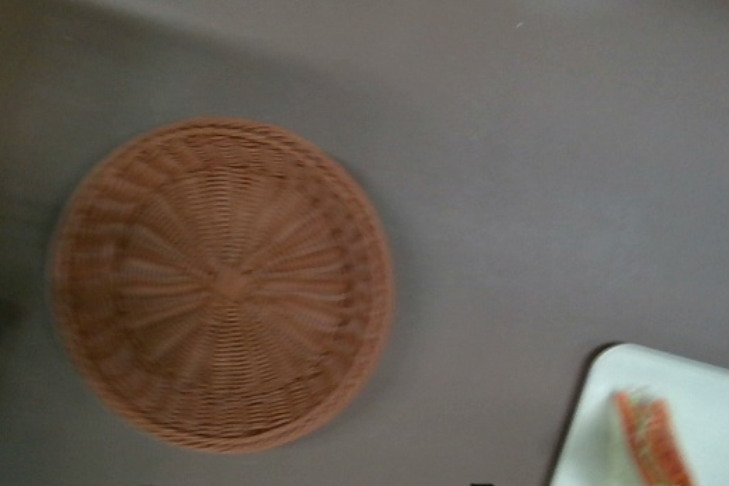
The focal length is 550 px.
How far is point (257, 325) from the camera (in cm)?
51.0
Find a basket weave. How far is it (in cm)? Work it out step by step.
Position in the image: (224, 280)
Opposite edges: (54, 285), (392, 285)
Apparent size = 392 - 54 = 338 px
True size ≈ 29.1 cm
Distance = focal length × true size / apparent size = 550 × 29.1 / 338 = 47.4 cm
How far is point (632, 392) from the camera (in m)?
0.55
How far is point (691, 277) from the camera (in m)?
0.54
